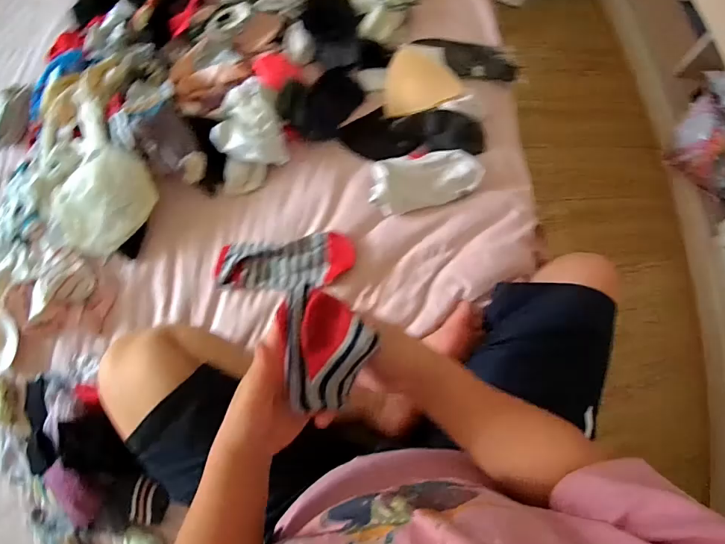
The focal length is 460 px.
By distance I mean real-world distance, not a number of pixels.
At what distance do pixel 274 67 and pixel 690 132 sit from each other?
2.975 feet

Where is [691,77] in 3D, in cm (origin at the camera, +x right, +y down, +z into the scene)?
(90.8, -53.4, 94.5)

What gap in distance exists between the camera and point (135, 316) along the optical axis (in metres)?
0.63

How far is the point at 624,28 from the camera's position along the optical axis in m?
1.07

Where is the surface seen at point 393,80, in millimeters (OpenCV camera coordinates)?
(45, -288, 648)

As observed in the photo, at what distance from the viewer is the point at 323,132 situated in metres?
0.65

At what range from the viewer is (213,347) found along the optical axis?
1.655 feet

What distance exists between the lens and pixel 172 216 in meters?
0.65

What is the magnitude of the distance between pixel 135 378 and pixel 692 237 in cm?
115.8

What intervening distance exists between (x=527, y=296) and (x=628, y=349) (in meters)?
0.54

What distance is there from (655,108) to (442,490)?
1.16 meters

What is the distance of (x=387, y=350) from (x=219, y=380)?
0.21 meters

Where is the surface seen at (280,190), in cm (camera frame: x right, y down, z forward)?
(-12.1, -11.8, 65.9)

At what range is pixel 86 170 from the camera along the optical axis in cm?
57.4

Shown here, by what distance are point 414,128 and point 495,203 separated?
163 mm

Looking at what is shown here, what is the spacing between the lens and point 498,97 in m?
0.69

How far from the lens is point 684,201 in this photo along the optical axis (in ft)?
3.02

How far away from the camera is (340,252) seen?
24.42 inches
